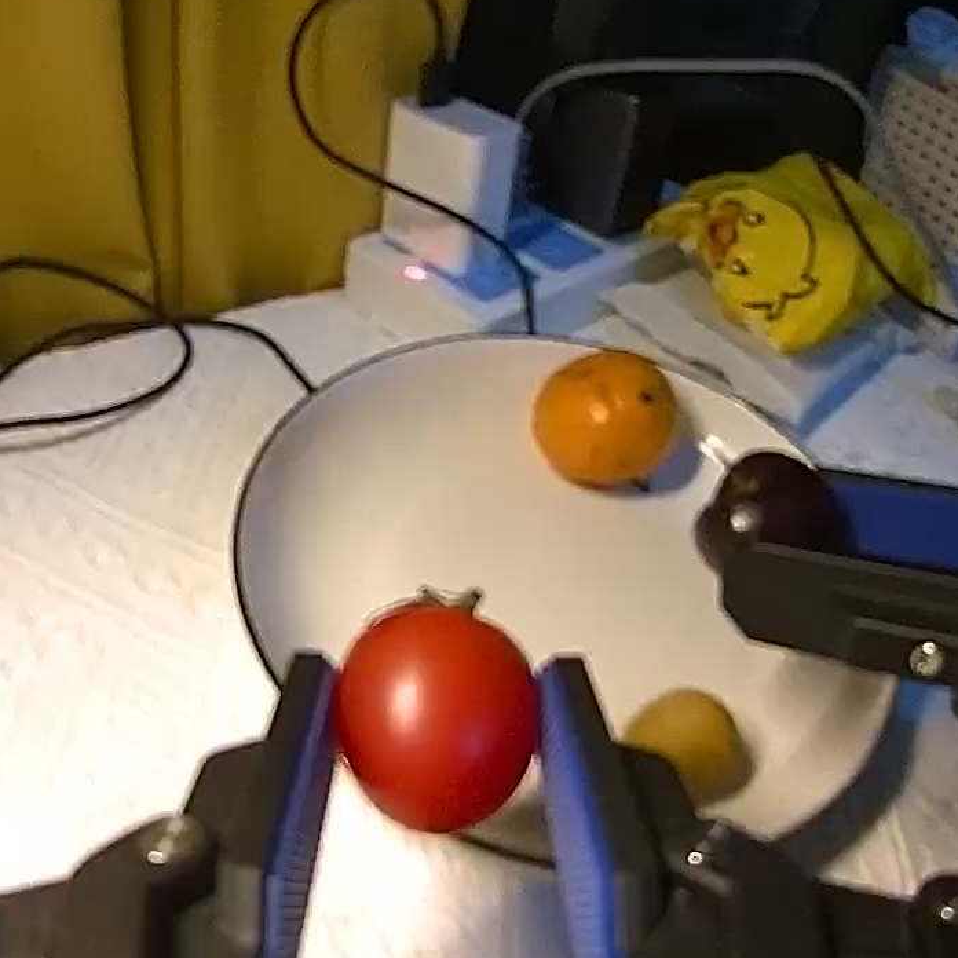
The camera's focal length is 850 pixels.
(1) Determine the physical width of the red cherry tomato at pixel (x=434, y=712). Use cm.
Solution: 2.8 cm
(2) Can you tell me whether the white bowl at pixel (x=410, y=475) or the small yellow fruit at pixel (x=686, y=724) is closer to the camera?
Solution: The small yellow fruit
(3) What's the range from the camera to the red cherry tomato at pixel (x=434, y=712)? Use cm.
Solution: 10.6 cm
